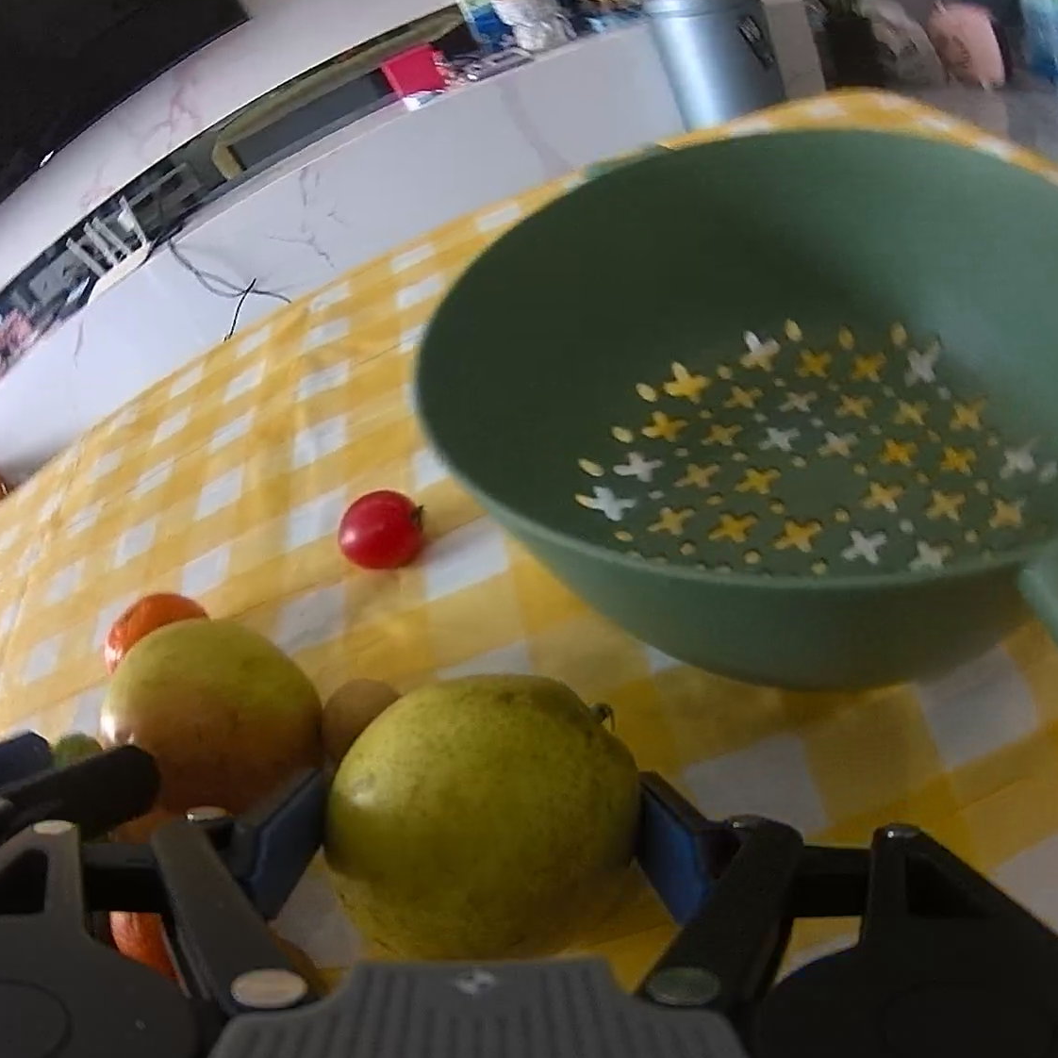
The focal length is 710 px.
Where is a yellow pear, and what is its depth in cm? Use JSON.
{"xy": [486, 805], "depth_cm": 10.8}
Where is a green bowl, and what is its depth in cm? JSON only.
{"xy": [820, 405], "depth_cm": 21.5}
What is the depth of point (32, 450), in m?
1.691
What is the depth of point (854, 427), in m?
0.204
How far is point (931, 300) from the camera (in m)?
0.187
